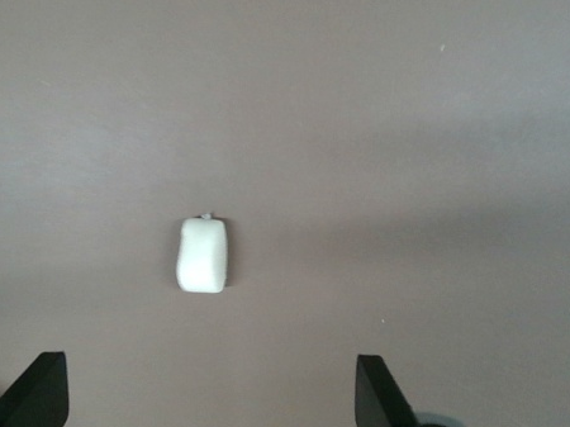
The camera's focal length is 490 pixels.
Distance of the surface at (488, 318) from the lens? Tell me briefly. Answer: 45.2 cm, roughly.
Camera distance of the surface at (42, 312)? Tell me briefly. Answer: 43.8 cm from the camera.
Does the surface at (307, 98) lie beyond 97 cm of the camera? Answer yes or no. Answer: No.
